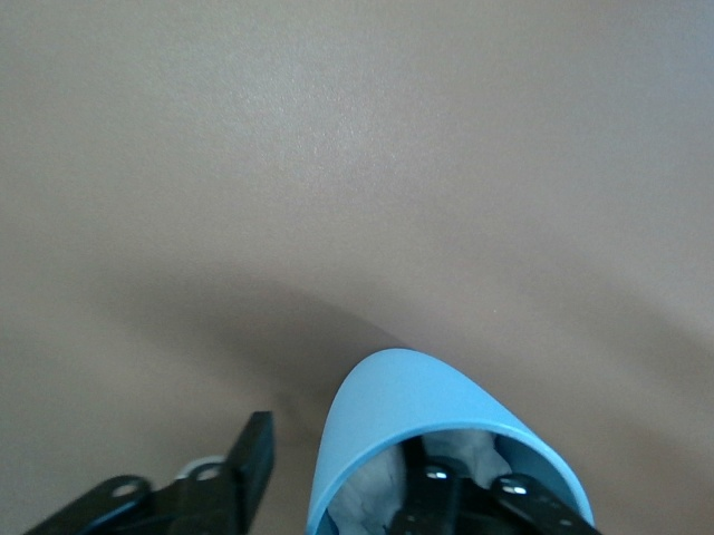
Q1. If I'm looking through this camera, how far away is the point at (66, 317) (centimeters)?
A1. Roughly 20.0cm from the viewpoint.

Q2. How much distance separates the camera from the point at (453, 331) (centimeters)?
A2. It's 21.4cm away.

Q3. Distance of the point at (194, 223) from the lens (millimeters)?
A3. The depth is 199mm.

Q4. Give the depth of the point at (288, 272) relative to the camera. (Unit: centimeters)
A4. 20.5cm or so.

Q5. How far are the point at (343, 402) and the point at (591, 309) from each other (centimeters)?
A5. Roughly 13.5cm in a straight line.

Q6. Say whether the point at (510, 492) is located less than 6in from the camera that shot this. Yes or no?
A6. yes

